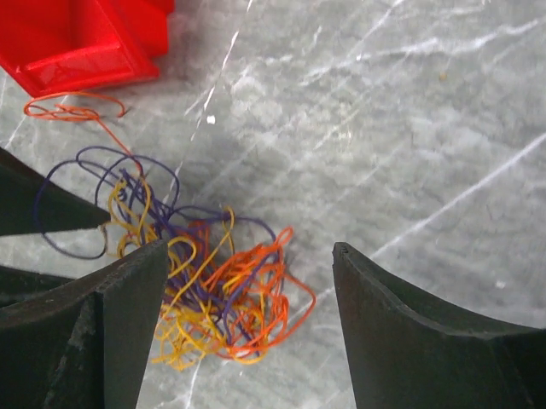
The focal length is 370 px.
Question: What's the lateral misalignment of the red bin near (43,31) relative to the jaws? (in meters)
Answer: Left 0.163 m

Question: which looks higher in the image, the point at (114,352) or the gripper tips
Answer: The gripper tips

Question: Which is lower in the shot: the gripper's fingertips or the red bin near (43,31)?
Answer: The gripper's fingertips

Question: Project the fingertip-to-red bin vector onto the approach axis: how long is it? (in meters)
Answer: 0.200 m

